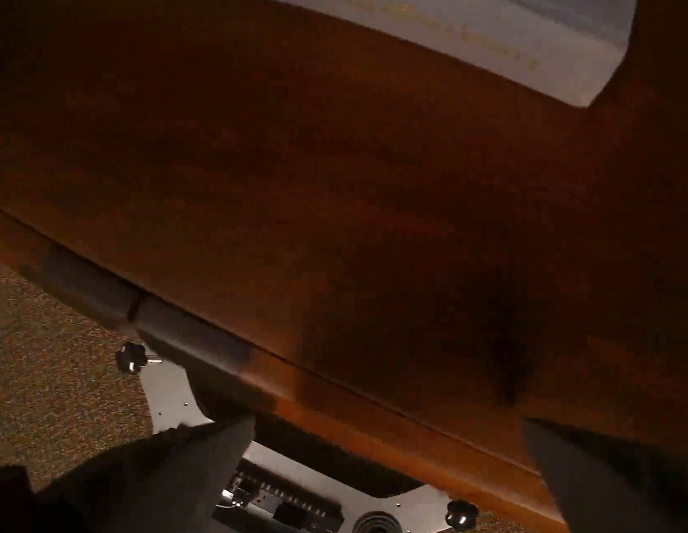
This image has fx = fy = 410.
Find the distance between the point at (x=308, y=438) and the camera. Roughly 33.5 inches.
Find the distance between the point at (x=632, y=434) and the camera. Roughly 4.5 inches.
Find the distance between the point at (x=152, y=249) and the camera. Roughly 5.5 inches.
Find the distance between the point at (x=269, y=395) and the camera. Roughly 5.4 inches.
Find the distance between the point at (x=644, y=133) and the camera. Roughly 5.3 inches.
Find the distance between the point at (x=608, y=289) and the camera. Roughly 4.9 inches.
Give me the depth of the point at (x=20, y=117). Roughly 6.2 inches.
